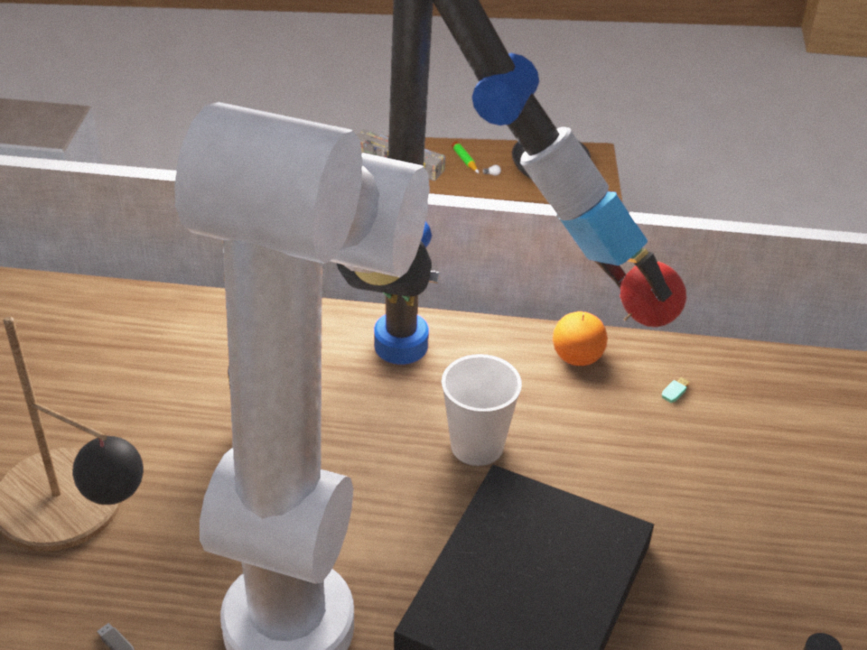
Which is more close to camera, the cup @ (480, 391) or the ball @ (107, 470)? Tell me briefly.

That would be the ball.

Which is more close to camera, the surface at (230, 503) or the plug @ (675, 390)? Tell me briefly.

That would be the surface at (230, 503).

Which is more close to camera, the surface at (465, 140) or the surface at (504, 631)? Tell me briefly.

That would be the surface at (504, 631).

